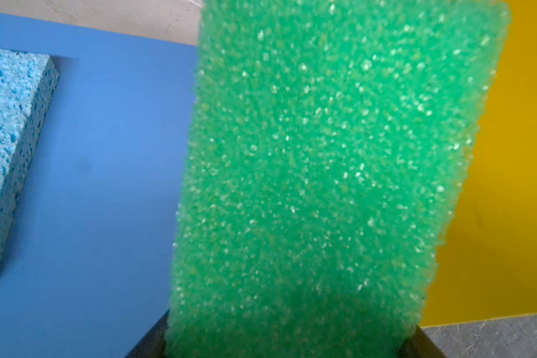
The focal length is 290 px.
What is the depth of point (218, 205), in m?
0.07
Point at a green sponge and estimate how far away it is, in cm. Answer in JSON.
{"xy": [317, 141], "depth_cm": 6.3}
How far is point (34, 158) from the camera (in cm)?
15.3
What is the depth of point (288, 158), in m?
0.06
